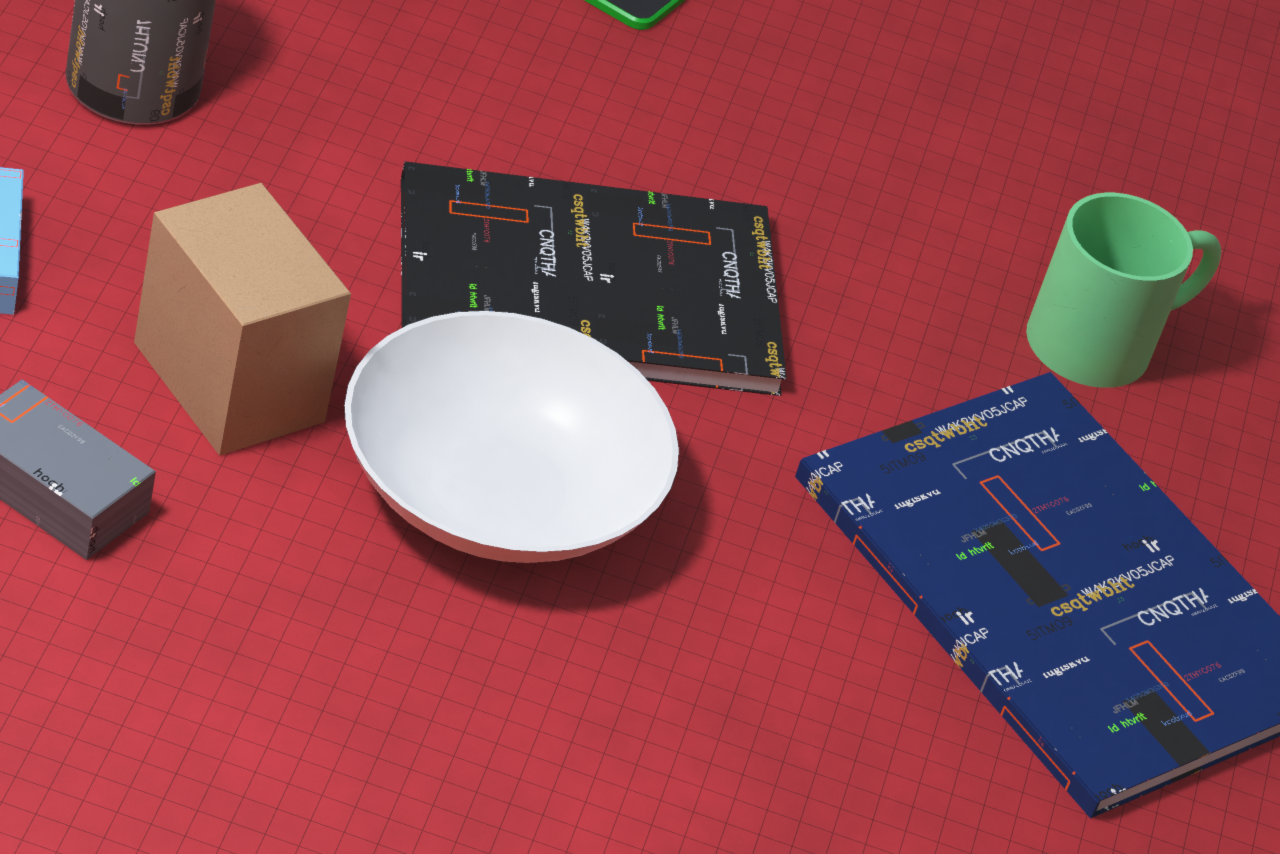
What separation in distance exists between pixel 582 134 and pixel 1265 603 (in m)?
0.470

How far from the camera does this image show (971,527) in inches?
76.15

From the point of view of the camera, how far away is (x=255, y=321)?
182.2 cm

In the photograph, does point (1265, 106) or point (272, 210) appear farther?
point (1265, 106)

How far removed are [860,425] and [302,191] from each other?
0.326 metres

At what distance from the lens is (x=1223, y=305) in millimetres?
2125

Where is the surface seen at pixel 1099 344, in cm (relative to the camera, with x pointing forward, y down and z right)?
(203.2, -4.4, 24.7)

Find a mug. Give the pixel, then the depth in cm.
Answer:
(1115, 288), 200.4 cm

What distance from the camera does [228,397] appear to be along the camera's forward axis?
72.94 inches

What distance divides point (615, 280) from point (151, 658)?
37.3cm

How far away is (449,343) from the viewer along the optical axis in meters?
1.926

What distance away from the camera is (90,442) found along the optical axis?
1826mm

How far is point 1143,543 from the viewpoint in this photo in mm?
1952

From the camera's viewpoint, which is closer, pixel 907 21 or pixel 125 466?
pixel 125 466

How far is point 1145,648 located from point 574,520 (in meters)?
0.294

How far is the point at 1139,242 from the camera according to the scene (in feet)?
6.770

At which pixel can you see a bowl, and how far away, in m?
[510, 435], 1.927 m

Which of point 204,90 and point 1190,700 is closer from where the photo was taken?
point 1190,700

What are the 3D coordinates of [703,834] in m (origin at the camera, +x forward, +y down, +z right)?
(1.768, 0.191, 0.030)
